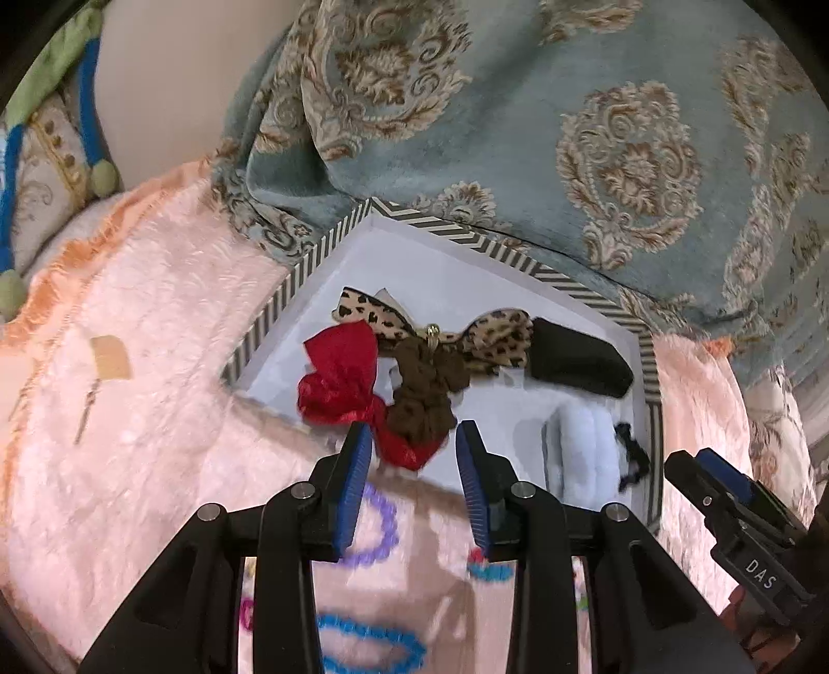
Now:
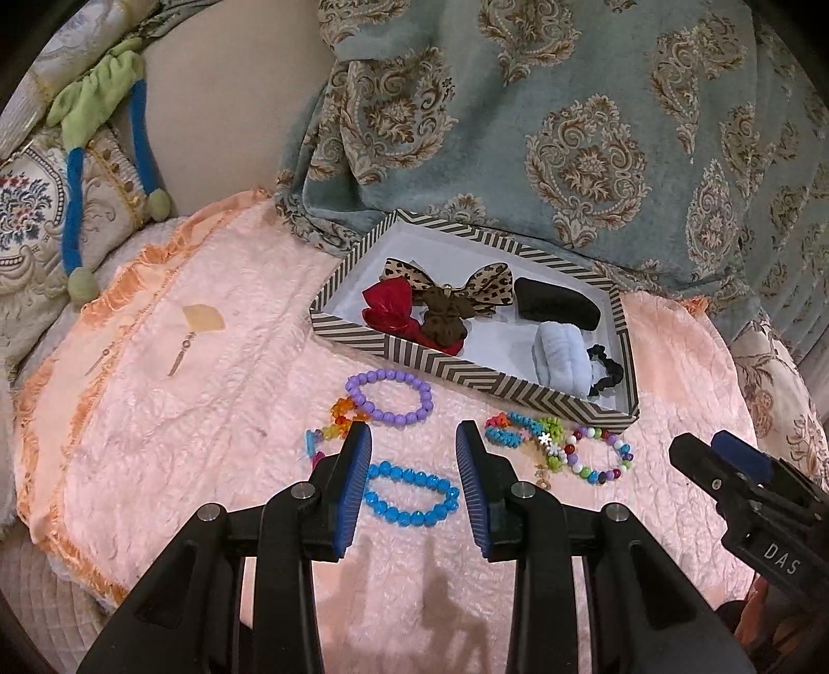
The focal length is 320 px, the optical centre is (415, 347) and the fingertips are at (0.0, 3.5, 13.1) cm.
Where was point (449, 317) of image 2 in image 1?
[433, 398]
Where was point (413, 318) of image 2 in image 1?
[377, 393]
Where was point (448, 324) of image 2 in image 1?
[430, 412]
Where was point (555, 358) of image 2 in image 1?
[575, 463]
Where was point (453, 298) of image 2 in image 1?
[440, 357]
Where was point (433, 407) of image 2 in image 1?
[398, 539]
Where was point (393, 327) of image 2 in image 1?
[344, 414]
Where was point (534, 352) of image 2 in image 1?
[546, 438]
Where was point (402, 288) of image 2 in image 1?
[364, 340]
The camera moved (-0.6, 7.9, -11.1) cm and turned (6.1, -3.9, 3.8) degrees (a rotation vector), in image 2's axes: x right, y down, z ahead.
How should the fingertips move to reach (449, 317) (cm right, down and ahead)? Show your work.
Match in image 1: (433, 398)
Lens distortion: small
Without the rotation = (433, 398) rotated by (-6.1, 3.9, -3.8) degrees = (460, 432)
Shift in y = 432 - 317 = 115 px
Pixels from centre = 432 - 347 = 85 px
Depth = (focal length * move down - pixels from centre * move ahead) / shift = (320 * 7.9 - 85 * (-11.1)) / 115 = (2528 - (-943.5)) / 115 = 3471.5 / 115 = 30.2 cm
Right of the camera = (x - centre x) * depth / focal length = (449 - 415) * 30.2 / 320 = 3.2 cm
Down from the camera = (y - centre y) * depth / focal length = (317 - 347) * 30.2 / 320 = -2.8 cm
From the fingertips = (right, down, depth) - fingertips = (3.2, -2.8, 30.2) - (0.0, 3.5, 13.1) = (3.2, -6.3, 17.1) cm
Would the fingertips close on that exact spot? no
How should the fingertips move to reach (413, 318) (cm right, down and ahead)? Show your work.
Match in image 1: (377, 393)
Lens distortion: small
Without the rotation = (377, 393) rotated by (-6.1, 3.9, -3.8) degrees = (403, 430)
Shift in y = 430 - 318 = 112 px
Pixels from centre = 430 - 347 = 83 px
Depth = (focal length * move down - pixels from centre * move ahead) / shift = (320 * 7.9 - 83 * (-11.1)) / 112 = (2528 - (-921.3)) / 112 = 3449.3 / 112 = 30.8 cm
Right of the camera = (x - centre x) * depth / focal length = (413 - 415) * 30.8 / 320 = -0.2 cm
Down from the camera = (y - centre y) * depth / focal length = (318 - 347) * 30.8 / 320 = -2.8 cm
From the fingertips = (right, down, depth) - fingertips = (-0.2, -2.8, 30.8) - (0.0, 3.5, 13.1) = (-0.2, -6.3, 17.7) cm
Would the fingertips close on that exact spot? no
